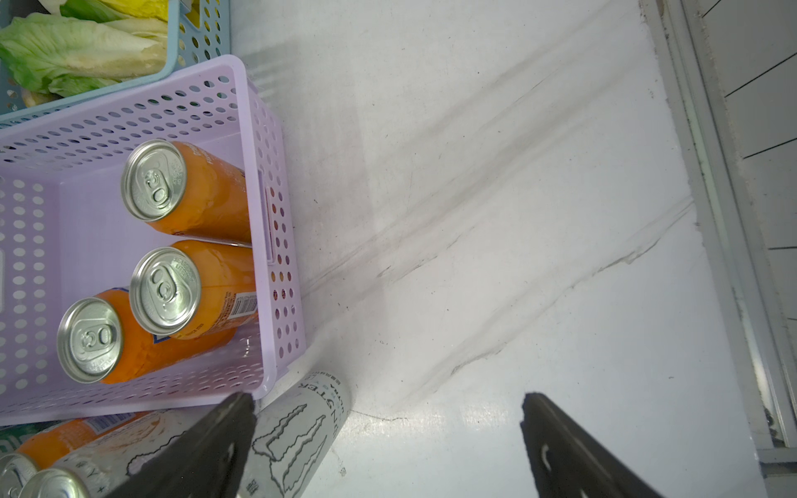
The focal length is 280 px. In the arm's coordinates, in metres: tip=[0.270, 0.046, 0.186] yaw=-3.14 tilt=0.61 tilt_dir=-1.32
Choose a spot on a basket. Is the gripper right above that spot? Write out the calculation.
Basket: at (281, 276)
Spot straight below the gripper: (420, 330)
Error right in the image ≈ -0.117 m
Error up in the image ≈ 0.045 m
Image right, in the arm's axes = (cos(yaw), sin(yaw)) = (cos(-3.14), sin(-3.14)) = (-1.000, -0.002)
Image up, in the arm's axes = (-sin(yaw), cos(yaw)) = (0.002, -1.000)
Move = error right * image right + error up * image up = -0.117 * (-1.000, -0.002) + 0.045 * (0.002, -1.000) = (0.117, -0.045) m
Target = tip + move = (0.270, 0.046) + (0.117, -0.045) = (0.387, 0.001) m
Length of the move = sqrt(0.117^2 + (-0.045)^2) = 0.125 m
Lined up (within 0.02 m)? 0.125 >= 0.02, so no
